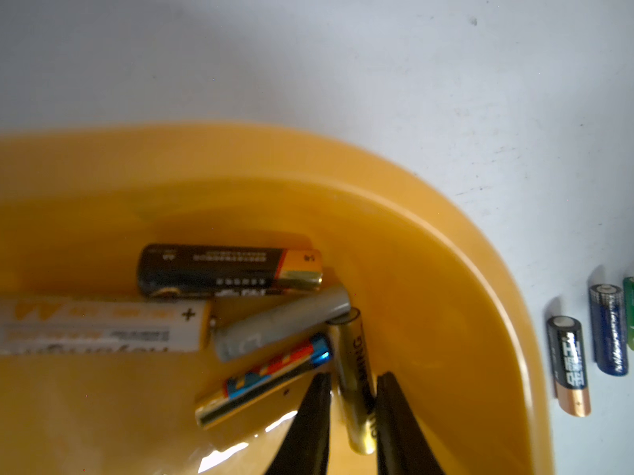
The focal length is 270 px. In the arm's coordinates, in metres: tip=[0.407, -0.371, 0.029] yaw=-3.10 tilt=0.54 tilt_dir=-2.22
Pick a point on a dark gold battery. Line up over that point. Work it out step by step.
Dark gold battery: at (344, 327)
Where the gripper would land: (356, 383)
Gap right in the image ≈ -0.005 m
Gap up in the image ≈ 0.020 m
Image right, in the arm's axes = (cos(yaw), sin(yaw)) = (cos(-3.10), sin(-3.10)) = (-0.999, -0.042)
Image up, in the arm's axes = (-sin(yaw), cos(yaw)) = (0.042, -0.999)
Move = gap right × image right + gap up × image up = -0.005 × (-0.999, -0.042) + 0.020 × (0.042, -0.999) = (0.006, -0.020) m
Target = tip + move = (0.407, -0.371) + (0.006, -0.020) = (0.413, -0.391) m
Distance to move = √(0.006² + (-0.020)²) = 0.021 m
Already lined up (within 0.02 m)? 0.021 ≥ 0.02, so no
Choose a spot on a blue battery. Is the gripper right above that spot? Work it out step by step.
Blue battery: at (606, 295)
Where the gripper would land: (356, 383)
Gap right in the image ≈ 0.146 m
Gap up in the image ≈ 0.015 m
Image right, in the arm's axes = (cos(yaw), sin(yaw)) = (cos(-3.10), sin(-3.10)) = (-0.999, -0.042)
Image up, in the arm's axes = (-sin(yaw), cos(yaw)) = (0.042, -0.999)
Move = gap right × image right + gap up × image up = 0.146 × (-0.999, -0.042) + 0.015 × (0.042, -0.999) = (-0.145, -0.021) m
Target = tip + move = (0.407, -0.371) + (-0.145, -0.021) = (0.262, -0.392) m
Distance to move = √((-0.145)² + (-0.021)²) = 0.147 m
Lined up (within 0.02 m)? 0.147 ≥ 0.02, so no
